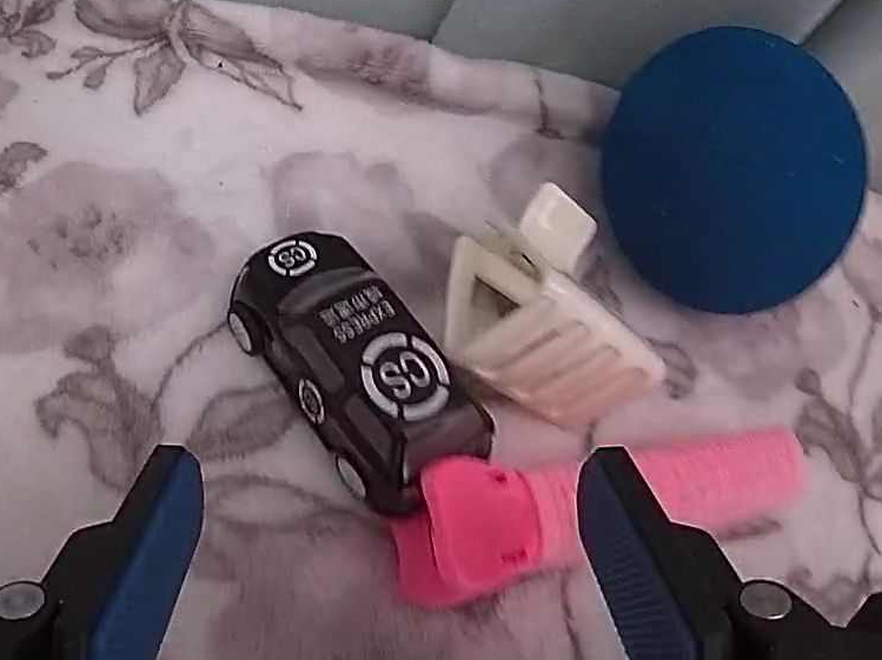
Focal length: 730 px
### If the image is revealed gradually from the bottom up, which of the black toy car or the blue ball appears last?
The blue ball

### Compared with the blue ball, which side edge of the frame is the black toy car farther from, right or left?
Right

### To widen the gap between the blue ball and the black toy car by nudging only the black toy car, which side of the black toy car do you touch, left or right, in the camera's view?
Right

